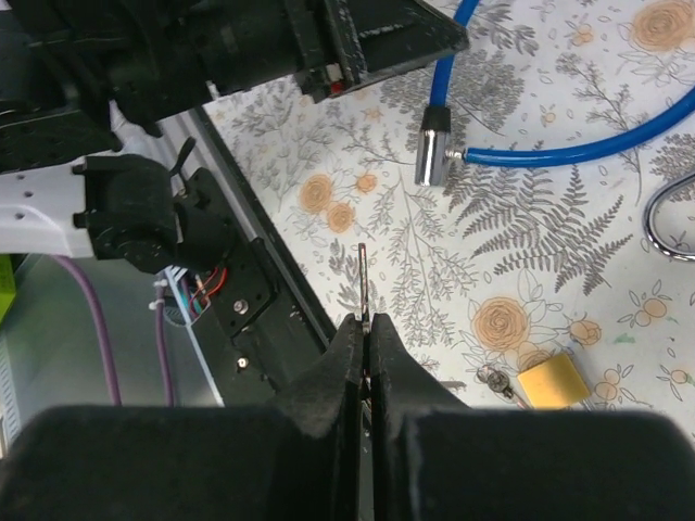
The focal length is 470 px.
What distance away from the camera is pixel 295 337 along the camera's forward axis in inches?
17.02

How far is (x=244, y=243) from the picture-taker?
1.580 ft

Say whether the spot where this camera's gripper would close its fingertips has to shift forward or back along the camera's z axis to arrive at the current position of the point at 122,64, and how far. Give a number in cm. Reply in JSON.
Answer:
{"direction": "forward", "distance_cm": 10.4}

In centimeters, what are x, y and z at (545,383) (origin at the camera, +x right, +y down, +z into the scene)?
(13.0, 8.1, 30.0)

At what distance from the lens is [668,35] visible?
31.2cm

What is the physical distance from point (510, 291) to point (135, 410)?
1.082 ft

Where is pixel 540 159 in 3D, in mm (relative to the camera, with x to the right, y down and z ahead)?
(139, -73, 331)

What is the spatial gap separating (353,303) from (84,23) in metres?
0.268

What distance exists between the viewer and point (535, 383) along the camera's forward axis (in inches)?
11.92

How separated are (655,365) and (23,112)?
1.271 ft

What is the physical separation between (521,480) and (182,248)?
1.454 feet

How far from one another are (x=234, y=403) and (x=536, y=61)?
40.0 cm

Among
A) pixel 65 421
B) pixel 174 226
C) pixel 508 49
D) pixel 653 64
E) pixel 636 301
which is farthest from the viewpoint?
pixel 174 226

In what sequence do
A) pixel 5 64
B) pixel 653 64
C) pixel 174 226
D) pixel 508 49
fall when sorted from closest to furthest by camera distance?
pixel 5 64
pixel 653 64
pixel 508 49
pixel 174 226

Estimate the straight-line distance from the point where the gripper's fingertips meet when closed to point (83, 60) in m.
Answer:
0.208

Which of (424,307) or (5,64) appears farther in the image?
(424,307)

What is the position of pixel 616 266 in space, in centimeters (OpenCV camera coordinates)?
(17.8, 0.4, 30.1)

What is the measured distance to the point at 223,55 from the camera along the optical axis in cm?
26.6

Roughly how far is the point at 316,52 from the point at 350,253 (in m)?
0.193

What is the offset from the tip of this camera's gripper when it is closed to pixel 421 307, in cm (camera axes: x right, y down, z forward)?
(5.3, 1.8, 22.3)

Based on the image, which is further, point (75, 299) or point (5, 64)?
point (75, 299)

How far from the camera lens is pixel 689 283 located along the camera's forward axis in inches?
10.92

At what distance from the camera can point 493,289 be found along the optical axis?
34.3 cm

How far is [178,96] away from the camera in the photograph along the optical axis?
0.274m

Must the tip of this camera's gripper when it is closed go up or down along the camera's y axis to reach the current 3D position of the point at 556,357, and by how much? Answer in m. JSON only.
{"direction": "down", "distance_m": 0.044}

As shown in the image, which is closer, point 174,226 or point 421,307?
point 421,307

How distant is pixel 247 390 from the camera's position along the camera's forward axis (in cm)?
44.6
